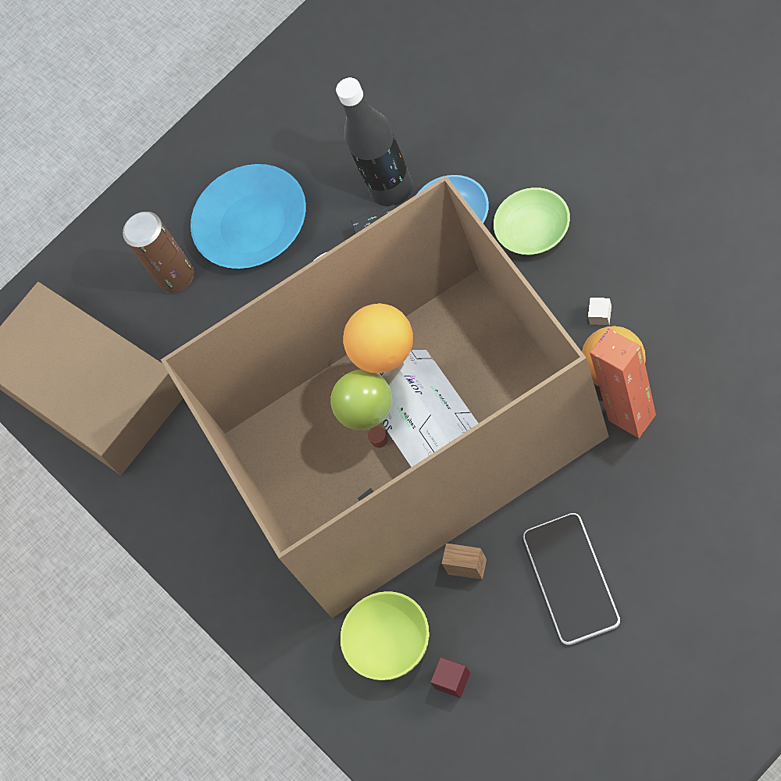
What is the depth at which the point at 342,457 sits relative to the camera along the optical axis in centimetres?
203.7

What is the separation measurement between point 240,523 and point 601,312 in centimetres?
52.3

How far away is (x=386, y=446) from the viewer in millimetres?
2029

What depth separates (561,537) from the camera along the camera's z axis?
6.297 ft

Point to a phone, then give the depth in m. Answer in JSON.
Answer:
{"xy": [571, 579], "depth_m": 1.895}

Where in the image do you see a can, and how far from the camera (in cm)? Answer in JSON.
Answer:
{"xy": [158, 251], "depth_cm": 210.8}

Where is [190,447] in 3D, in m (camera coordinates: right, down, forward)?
(-0.258, 0.074, 2.097)

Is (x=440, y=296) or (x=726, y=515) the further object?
(x=440, y=296)

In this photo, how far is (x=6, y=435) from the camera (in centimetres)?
318.7

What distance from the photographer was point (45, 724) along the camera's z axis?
2.908 m

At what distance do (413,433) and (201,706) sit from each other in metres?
1.100

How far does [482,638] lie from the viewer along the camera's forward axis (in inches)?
74.73

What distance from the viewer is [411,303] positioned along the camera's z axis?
208.5 centimetres

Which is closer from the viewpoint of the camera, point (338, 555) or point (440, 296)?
point (338, 555)

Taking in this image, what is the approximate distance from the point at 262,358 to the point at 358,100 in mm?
339

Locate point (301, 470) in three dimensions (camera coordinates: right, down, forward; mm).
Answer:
(-112, 101, 2042)

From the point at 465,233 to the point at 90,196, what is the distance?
5.115ft

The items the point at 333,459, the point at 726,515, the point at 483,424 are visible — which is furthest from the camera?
the point at 333,459

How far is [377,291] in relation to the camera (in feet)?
6.635
